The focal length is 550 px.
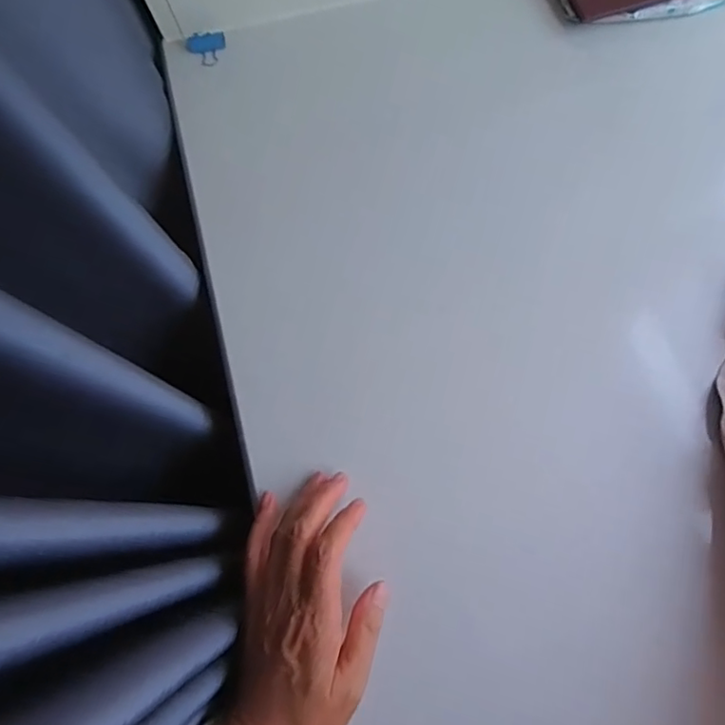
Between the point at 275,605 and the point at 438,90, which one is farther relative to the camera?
the point at 438,90

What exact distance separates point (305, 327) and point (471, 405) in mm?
213

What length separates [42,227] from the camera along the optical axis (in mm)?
327

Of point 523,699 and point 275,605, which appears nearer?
point 275,605

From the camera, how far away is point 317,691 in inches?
12.84

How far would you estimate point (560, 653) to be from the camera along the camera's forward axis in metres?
0.536

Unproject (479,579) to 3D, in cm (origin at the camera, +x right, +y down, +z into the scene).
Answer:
(12.6, 22.7, 59.2)

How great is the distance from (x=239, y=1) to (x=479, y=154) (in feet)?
0.994

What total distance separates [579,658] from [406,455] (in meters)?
0.258

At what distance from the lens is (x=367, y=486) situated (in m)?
0.636

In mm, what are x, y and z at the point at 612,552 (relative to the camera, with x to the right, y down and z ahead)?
(248, 186, 536)

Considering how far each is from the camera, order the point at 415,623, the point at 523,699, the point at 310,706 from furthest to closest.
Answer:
1. the point at 415,623
2. the point at 523,699
3. the point at 310,706

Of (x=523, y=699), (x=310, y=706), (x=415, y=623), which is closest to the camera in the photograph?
(x=310, y=706)

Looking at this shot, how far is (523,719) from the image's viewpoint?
20.77 inches

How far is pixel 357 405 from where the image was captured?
64.6 centimetres

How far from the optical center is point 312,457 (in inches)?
24.97

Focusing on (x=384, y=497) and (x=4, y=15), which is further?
(x=384, y=497)

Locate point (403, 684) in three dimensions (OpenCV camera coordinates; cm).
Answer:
(4.4, 31.8, 57.6)

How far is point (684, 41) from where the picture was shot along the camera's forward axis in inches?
27.49

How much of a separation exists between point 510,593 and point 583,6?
0.593m

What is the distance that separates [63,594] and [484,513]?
0.449 meters

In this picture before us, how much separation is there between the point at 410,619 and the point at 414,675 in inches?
1.95

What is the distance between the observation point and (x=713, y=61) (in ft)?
2.442
